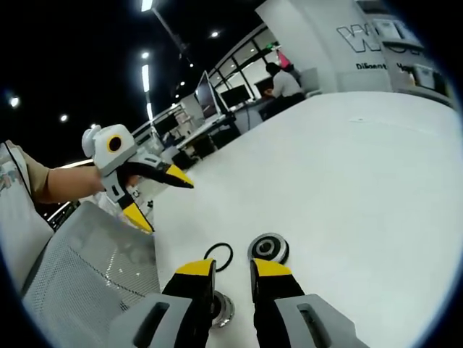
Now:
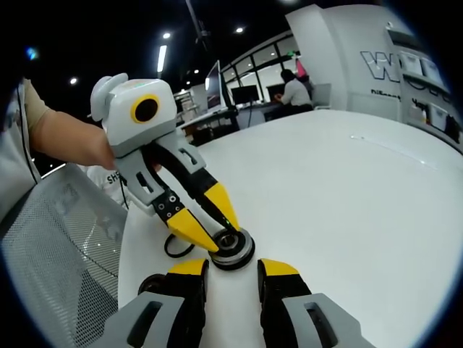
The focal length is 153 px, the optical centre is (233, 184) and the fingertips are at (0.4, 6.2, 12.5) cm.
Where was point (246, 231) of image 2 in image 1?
[281, 235]
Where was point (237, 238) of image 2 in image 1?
[273, 244]
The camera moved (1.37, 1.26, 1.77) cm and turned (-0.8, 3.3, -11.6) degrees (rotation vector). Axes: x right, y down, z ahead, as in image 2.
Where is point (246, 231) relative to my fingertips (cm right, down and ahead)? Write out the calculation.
In image 1: (281, 235)
Lens distortion: too large to triangulate
Depth ≈ 13.9 cm
Right of the camera = (x - centre x) · depth / focal length = (246 - 233) · 13.9 / 153 = 1.2 cm
Down from the camera = (y - centre y) · depth / focal length = (231 - 184) · 13.9 / 153 = 4.3 cm
From the fingertips = (right, down, depth) - fingertips = (1.2, 4.3, 13.9) - (0.4, 6.2, 12.5) = (0.8, -1.9, 1.4) cm
Between the fingers? maybe
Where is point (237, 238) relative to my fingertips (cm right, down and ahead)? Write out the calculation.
In image 1: (273, 244)
Lens distortion: too large to triangulate
Depth ≈ 13.2 cm
Right of the camera ≈ 0.4 cm
Down from the camera ≈ 4.9 cm
From the fingertips = (right, down, depth) - fingertips = (0.4, 4.9, 13.2) - (0.4, 6.2, 12.5) = (0.0, -1.3, 0.7) cm
Between the fingers? maybe
